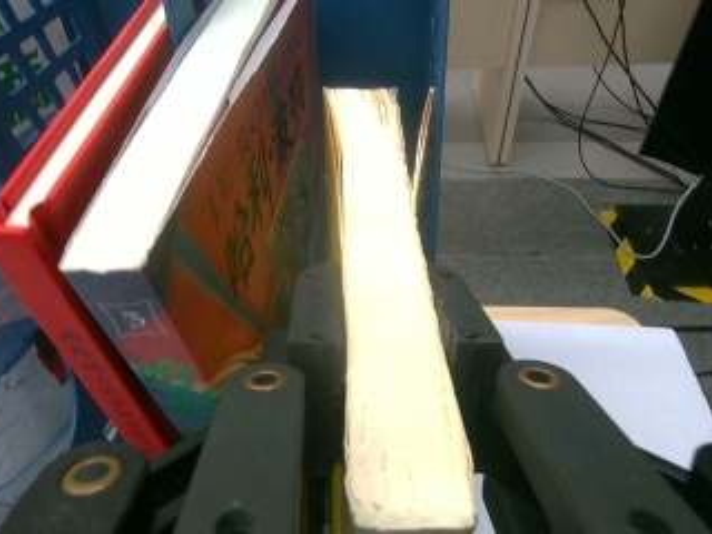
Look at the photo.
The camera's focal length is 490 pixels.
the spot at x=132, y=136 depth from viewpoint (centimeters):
11.0
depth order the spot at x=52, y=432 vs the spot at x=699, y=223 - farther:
spot at x=699, y=223
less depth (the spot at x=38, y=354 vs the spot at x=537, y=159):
spot at x=38, y=354
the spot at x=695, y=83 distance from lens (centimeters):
114.0
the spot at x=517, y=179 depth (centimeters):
158.3
